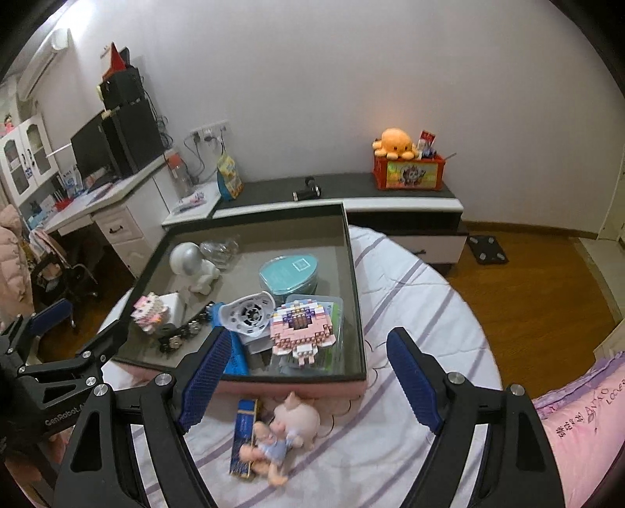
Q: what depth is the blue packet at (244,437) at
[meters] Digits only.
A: 0.167
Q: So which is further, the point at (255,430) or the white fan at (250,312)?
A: white fan at (250,312)
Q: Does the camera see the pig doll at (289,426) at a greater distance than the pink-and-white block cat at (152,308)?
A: No.
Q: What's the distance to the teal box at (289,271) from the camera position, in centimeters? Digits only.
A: 26.7
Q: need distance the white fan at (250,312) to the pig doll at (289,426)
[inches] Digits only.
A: 4.6
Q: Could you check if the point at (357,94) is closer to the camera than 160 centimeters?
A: Yes.
